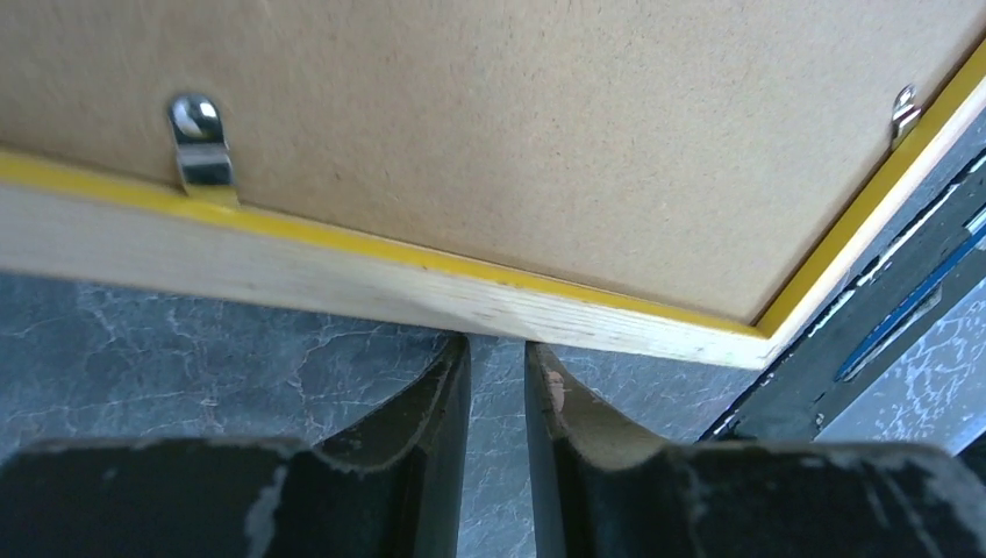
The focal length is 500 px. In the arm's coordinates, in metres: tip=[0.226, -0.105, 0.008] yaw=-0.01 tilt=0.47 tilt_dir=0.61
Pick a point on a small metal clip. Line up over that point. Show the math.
Small metal clip: pixel (193, 113)
Where the gripper would land: (488, 334)
Gap right in the picture ≈ -0.057 m
Gap up in the picture ≈ 0.074 m
Picture right, in the arm's axes = (cos(yaw), sin(yaw)) = (cos(-0.01), sin(-0.01)) = (1.000, -0.010)
Picture up, in the arm's axes = (-sin(yaw), cos(yaw)) = (0.010, 1.000)
Move = gap right * picture right + gap up * picture up = -0.057 * (1.000, -0.010) + 0.074 * (0.010, 1.000) = (-0.056, 0.075) m
Target = tip + move = (0.226, -0.105) + (-0.056, 0.075) = (0.170, -0.030) m
Length of the move = sqrt((-0.056)^2 + 0.075^2) = 0.094 m
Lined up to begin with (within 0.02 m)? 0.094 >= 0.02, so no
